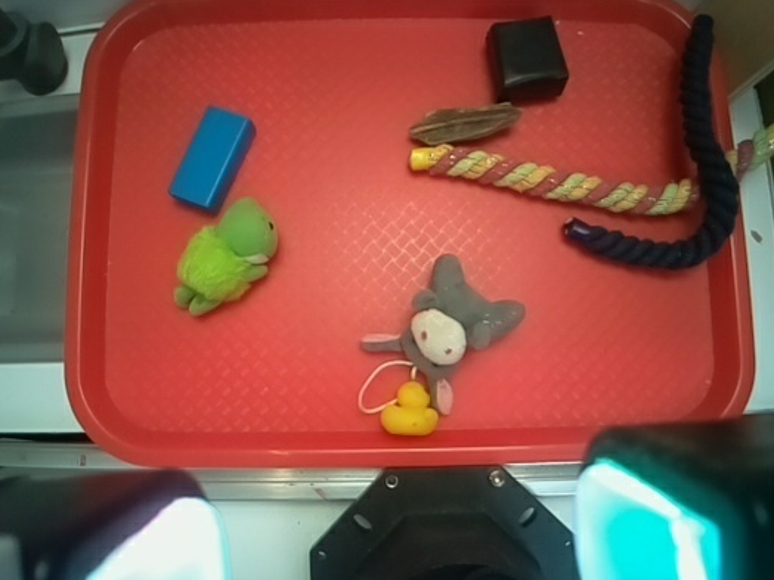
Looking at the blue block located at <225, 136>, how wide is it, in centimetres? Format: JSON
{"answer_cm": 3.3}
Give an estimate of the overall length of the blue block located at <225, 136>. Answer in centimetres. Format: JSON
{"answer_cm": 6.2}
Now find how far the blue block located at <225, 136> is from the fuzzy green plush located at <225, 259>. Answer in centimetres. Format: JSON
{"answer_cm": 8.0}
